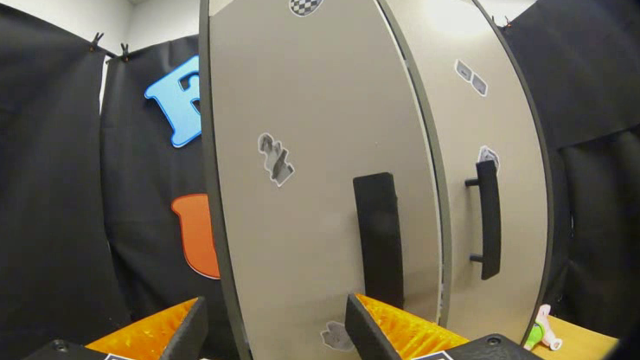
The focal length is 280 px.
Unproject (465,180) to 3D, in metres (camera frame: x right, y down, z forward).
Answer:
(0.142, 0.000, 0.243)

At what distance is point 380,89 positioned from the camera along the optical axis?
252mm

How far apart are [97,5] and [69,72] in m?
0.868

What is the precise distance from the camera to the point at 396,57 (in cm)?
24.4

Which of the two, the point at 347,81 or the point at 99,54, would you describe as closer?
the point at 347,81

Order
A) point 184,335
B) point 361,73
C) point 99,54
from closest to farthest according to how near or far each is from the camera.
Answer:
point 184,335 → point 361,73 → point 99,54

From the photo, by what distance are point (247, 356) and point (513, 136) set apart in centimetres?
49.5

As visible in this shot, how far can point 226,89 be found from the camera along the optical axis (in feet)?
1.103

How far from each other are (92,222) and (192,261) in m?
0.384

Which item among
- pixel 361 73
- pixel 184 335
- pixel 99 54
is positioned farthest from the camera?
pixel 99 54

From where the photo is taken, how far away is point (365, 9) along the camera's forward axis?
0.831ft

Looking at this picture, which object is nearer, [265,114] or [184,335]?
[184,335]

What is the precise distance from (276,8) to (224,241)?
14.19 inches

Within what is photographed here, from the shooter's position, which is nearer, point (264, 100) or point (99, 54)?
point (264, 100)

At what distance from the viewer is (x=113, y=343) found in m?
0.068

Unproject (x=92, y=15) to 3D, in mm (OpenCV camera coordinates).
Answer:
(-1213, -1069, 861)

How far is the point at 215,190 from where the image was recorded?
0.338 m

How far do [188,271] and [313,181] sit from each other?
29.59 inches

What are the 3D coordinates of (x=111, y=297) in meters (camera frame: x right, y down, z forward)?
(-0.693, 0.464, 0.662)

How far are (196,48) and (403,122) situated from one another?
981 millimetres

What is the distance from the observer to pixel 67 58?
569mm

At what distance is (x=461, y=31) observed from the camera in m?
0.289

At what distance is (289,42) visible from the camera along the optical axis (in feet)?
0.966
